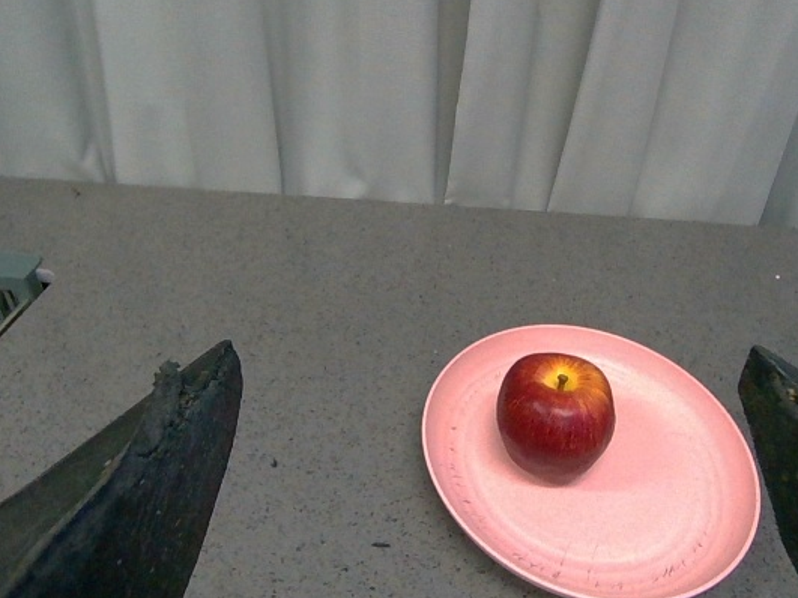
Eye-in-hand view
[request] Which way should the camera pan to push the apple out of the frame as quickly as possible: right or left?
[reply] left
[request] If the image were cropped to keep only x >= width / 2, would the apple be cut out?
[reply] no
